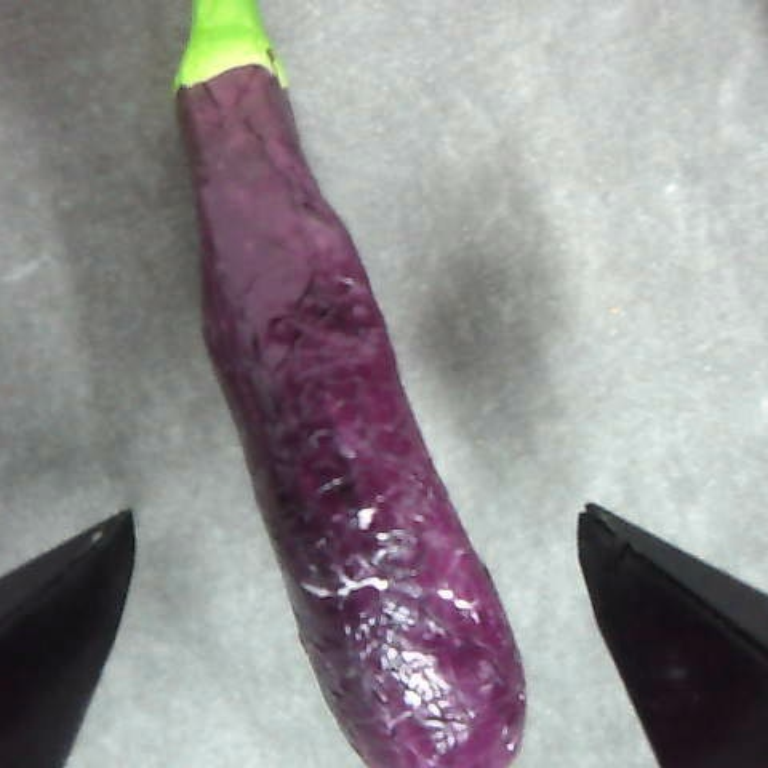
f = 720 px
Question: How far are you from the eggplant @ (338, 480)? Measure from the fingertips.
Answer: 0.5 inches

